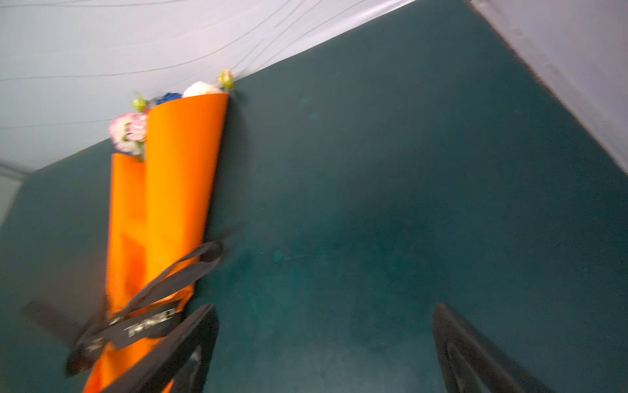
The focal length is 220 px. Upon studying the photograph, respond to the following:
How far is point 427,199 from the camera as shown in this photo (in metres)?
0.266

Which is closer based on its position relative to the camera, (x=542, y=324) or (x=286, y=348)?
(x=542, y=324)

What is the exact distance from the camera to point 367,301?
242 mm

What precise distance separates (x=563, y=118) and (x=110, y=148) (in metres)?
0.857

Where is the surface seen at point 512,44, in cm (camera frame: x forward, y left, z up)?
(32.3, -28.2, 20.4)

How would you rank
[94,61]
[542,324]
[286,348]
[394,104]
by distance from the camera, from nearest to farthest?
1. [542,324]
2. [286,348]
3. [394,104]
4. [94,61]

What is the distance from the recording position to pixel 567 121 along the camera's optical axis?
10.04 inches

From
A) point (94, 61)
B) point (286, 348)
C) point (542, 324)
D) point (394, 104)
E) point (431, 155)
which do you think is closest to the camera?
point (542, 324)

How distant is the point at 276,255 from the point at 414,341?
180mm

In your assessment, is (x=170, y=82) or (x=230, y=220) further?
(x=170, y=82)

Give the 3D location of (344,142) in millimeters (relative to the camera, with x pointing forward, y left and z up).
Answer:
(339, -37, 71)

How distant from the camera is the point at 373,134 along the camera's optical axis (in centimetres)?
32.8

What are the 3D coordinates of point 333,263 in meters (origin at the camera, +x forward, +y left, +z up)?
(0.269, -0.016, -0.081)

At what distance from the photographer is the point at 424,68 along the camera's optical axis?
13.82 inches

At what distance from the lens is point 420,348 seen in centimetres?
21.2

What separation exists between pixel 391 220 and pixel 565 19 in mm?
337

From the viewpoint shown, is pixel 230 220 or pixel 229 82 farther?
pixel 229 82

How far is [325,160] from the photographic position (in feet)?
1.101

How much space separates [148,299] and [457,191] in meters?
0.390

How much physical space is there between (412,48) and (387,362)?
1.402ft

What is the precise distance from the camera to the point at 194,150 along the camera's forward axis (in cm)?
33.9

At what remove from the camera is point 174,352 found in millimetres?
67

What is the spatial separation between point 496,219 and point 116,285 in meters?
0.468
